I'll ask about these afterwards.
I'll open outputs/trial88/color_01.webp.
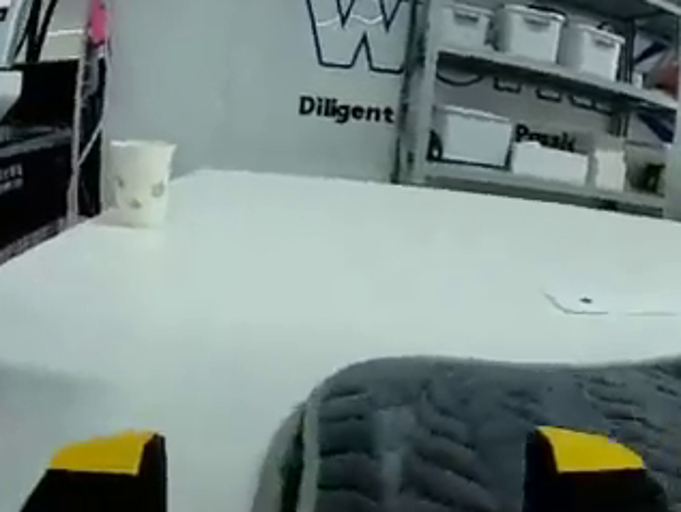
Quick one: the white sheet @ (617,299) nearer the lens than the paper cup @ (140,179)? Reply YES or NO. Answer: YES.
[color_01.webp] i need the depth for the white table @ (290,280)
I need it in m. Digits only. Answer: 0.34
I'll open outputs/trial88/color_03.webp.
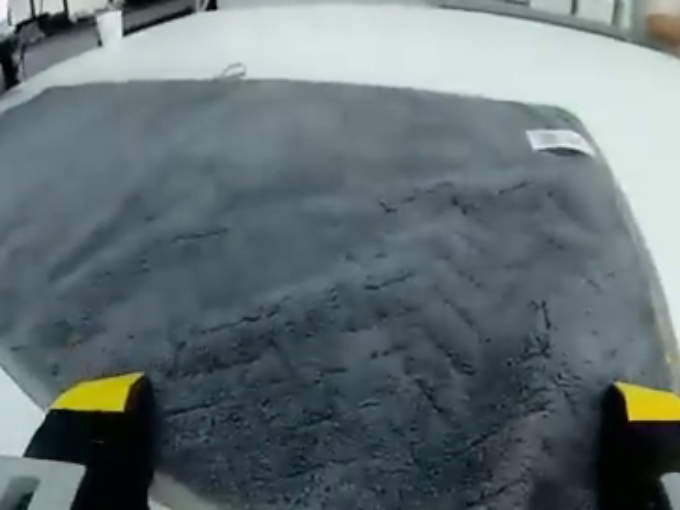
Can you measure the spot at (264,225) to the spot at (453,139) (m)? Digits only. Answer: 0.14
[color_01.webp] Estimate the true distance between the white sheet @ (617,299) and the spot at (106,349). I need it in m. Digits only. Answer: 0.40
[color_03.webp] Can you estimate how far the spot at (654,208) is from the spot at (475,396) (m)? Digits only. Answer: 0.18
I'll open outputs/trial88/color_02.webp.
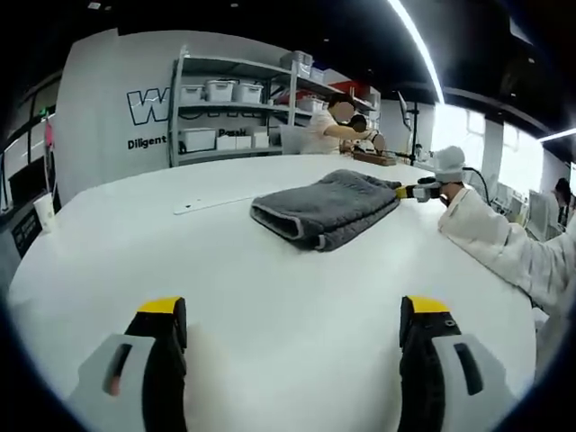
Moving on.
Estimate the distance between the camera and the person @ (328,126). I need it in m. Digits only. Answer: 1.38
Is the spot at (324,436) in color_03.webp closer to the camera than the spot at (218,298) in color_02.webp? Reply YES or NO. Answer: YES.
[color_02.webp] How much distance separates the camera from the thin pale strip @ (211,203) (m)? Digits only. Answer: 0.34
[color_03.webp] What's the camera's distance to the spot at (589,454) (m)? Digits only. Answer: 0.09
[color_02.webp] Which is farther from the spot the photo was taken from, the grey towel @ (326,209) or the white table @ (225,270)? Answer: grey towel
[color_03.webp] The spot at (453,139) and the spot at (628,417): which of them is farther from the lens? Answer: spot at (453,139)
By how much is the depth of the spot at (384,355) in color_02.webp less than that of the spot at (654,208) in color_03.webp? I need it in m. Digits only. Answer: 0.09
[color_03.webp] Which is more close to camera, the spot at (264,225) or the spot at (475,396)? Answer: spot at (475,396)
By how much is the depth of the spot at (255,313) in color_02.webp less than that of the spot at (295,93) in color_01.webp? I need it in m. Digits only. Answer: 2.32
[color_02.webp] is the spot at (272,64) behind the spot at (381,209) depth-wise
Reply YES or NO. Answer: YES.
